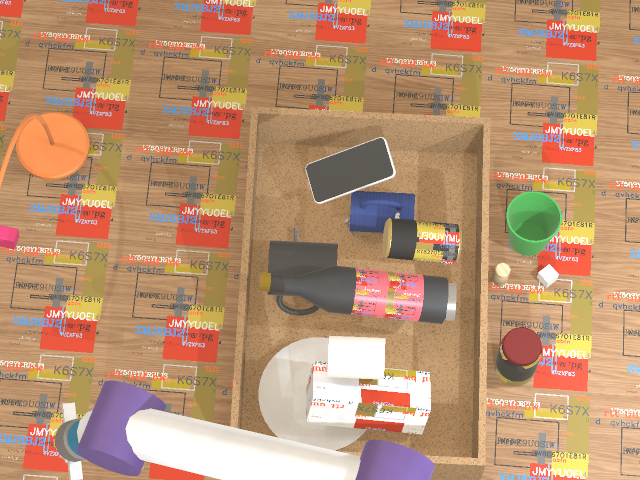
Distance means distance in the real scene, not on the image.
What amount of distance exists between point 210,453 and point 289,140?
0.873m

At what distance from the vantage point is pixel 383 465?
245.2 centimetres

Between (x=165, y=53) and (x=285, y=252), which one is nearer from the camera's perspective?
(x=285, y=252)

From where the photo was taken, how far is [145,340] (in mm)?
3194

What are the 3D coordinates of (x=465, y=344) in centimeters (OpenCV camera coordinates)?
(24.1, 17.3, 319.4)

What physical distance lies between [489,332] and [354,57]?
0.558m

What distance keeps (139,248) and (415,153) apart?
1.647 feet

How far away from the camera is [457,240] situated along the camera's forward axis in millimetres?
3143

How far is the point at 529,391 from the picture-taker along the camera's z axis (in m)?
3.168

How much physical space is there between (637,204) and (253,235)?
65.9 centimetres

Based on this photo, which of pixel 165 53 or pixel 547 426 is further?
pixel 165 53

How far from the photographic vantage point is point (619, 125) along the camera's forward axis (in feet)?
11.002

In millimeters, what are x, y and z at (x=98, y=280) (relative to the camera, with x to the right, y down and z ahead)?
(-371, 68, 3233)

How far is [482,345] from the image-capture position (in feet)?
10.073

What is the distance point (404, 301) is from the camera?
3.077m

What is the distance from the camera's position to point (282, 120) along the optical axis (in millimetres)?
3243

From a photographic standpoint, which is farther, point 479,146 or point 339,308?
point 479,146
